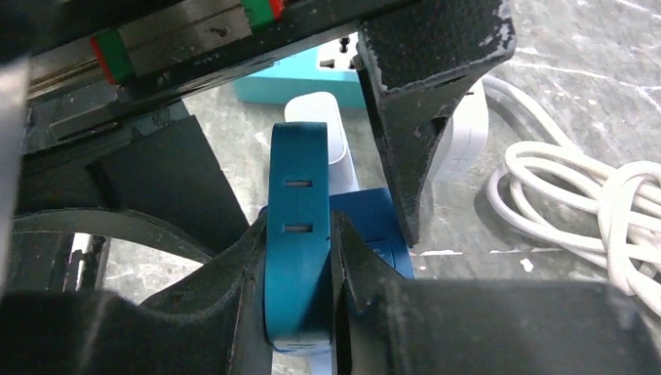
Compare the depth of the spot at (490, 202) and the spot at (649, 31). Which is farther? The spot at (649, 31).
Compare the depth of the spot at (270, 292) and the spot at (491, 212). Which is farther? The spot at (491, 212).
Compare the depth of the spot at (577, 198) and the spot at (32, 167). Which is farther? The spot at (577, 198).
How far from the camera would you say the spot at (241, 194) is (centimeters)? 27.6 centimeters.
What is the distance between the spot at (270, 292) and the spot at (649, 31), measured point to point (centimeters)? 35.5 centimeters.
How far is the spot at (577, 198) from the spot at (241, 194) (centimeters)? 19.8 centimeters.
